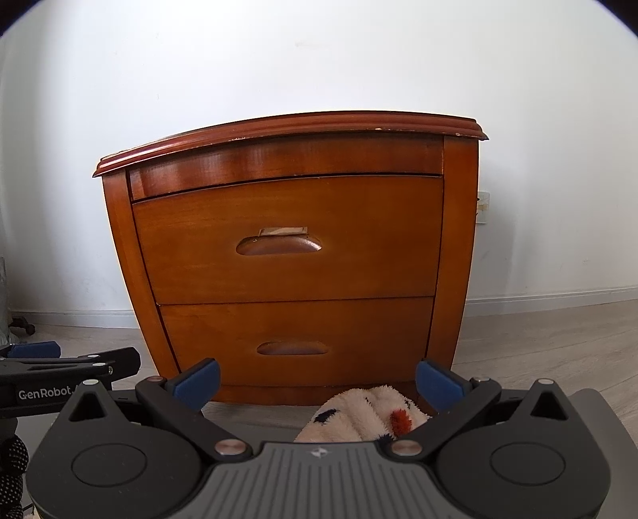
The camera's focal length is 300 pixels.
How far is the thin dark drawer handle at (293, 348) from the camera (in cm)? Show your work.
True size ≈ 10.3 cm
Edge pixels: (257, 348), (327, 348)
Apparent size = 327 - 257 = 70 px
Depth = focal length * true size / apparent size = 300 * 10.3 / 70 = 44.1 cm
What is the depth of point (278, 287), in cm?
37.9
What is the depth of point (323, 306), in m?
0.388
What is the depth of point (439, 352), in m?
0.411
